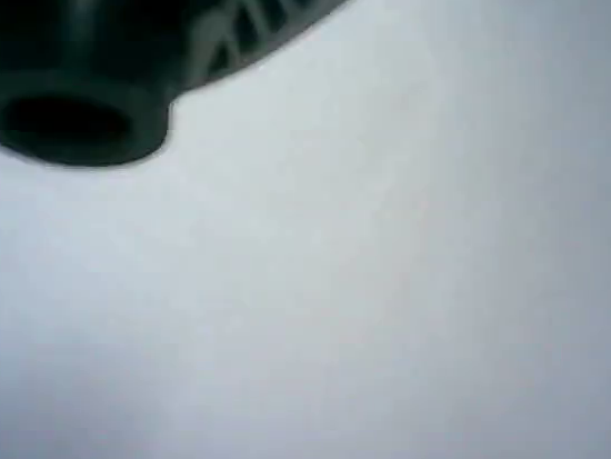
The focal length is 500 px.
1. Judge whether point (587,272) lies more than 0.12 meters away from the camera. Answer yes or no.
Yes.
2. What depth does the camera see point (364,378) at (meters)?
0.221 meters.
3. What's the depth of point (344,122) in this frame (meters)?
0.175 meters.
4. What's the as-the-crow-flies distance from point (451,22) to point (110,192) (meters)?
0.132 meters.
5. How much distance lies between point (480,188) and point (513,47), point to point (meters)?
0.048 meters.
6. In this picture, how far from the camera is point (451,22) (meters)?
0.162 meters.
